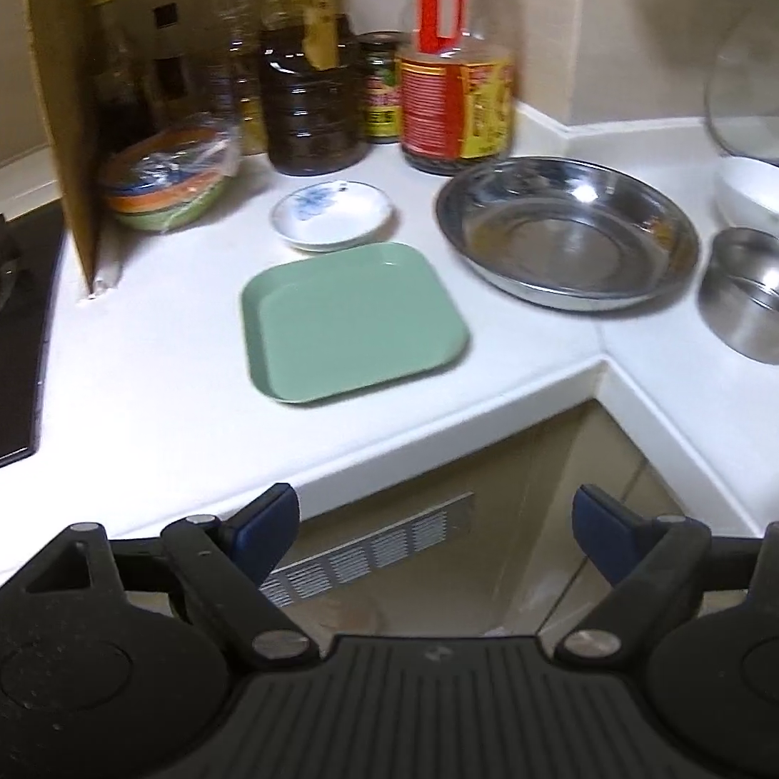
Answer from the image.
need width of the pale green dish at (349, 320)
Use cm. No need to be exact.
14cm
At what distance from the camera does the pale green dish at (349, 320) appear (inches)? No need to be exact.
Close to 14in.
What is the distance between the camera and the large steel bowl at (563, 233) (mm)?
About 438mm from the camera.
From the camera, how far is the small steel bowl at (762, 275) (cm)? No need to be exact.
Looks like 39cm.
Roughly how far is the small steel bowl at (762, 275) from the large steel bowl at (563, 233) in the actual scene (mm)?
Roughly 180mm.
